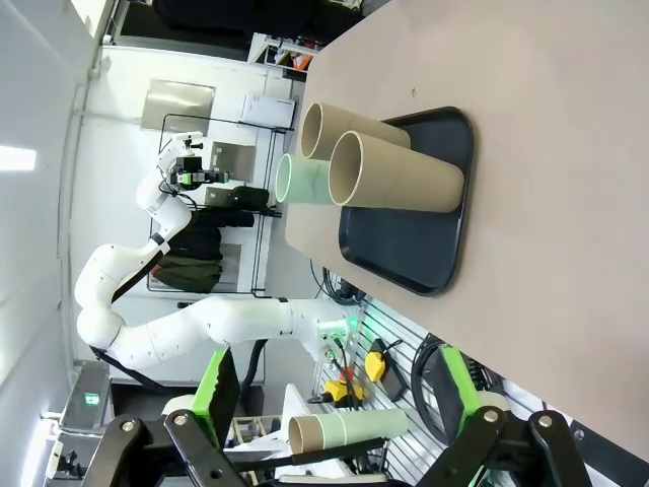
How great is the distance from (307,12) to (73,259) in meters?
3.725

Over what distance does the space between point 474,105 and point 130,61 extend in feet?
14.342

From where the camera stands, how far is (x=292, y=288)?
363.1 centimetres

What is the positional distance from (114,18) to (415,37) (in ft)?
14.512

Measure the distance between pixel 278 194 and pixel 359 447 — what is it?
20.00 inches

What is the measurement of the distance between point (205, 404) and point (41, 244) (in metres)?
4.055

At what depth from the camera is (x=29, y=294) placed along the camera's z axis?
272.5 centimetres

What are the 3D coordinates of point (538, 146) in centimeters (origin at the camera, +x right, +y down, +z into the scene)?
(23.0, -11.5, 34.0)

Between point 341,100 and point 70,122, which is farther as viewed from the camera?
point 70,122

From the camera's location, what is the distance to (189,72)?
3.696 m

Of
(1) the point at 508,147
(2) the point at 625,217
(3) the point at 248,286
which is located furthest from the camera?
(3) the point at 248,286

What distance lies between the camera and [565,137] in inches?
12.11

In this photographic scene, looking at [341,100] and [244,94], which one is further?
[244,94]

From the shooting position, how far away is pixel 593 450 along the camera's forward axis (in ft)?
1.116

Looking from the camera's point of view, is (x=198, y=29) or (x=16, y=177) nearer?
(x=198, y=29)

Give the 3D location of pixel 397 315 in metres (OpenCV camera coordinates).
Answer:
(0.157, 0.138, 0.804)

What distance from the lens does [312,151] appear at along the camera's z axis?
1.770 feet

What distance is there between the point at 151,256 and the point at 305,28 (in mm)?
1907

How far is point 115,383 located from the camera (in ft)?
14.893

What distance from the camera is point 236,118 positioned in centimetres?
400.1

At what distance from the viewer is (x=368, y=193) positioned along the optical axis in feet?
1.280

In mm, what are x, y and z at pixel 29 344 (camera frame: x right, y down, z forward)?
(-2899, 891, 2667)

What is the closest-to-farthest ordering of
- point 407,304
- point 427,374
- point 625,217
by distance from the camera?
point 625,217 → point 407,304 → point 427,374
